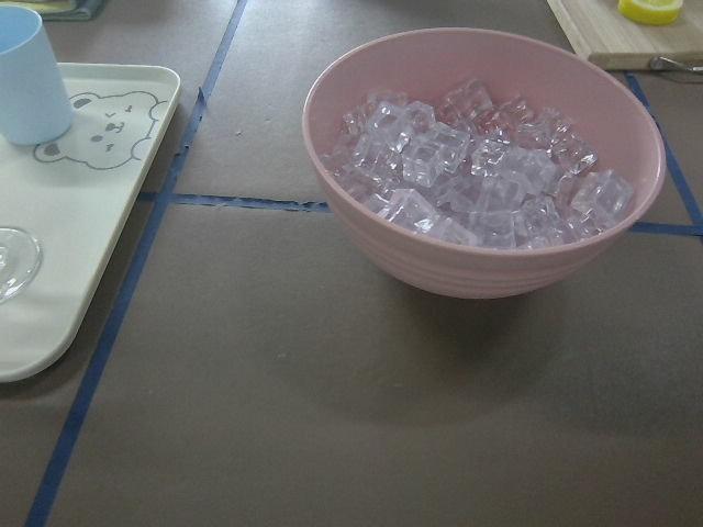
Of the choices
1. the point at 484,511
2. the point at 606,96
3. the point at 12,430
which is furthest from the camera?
the point at 606,96

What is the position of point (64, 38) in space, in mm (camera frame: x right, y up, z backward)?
(-292, 231, -516)

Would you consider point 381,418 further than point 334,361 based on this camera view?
No

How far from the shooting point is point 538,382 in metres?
0.30

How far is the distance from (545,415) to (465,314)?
75 millimetres

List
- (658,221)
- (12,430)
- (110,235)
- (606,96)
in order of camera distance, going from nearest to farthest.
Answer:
(12,430) → (606,96) → (110,235) → (658,221)

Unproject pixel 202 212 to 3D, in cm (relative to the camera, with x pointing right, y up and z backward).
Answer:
(-10.9, 3.9, -37.3)

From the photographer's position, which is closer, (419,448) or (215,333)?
(419,448)

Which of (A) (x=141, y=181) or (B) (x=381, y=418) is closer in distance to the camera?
(B) (x=381, y=418)

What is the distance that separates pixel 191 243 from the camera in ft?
1.17

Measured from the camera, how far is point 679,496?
0.847 ft

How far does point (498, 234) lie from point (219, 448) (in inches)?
7.43

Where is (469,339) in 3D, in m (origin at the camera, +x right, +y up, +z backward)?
(0.072, -0.045, -0.312)

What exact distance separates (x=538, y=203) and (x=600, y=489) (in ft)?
0.52

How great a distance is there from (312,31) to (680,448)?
48.0cm

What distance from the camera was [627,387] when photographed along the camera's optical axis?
29.5cm

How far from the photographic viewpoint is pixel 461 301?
329 mm

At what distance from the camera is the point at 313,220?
0.37 metres

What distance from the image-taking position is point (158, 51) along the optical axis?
50.4 cm

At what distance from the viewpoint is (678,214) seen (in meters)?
0.38

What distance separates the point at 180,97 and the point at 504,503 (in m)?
0.41

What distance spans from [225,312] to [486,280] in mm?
162

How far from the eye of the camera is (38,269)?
1.105 ft
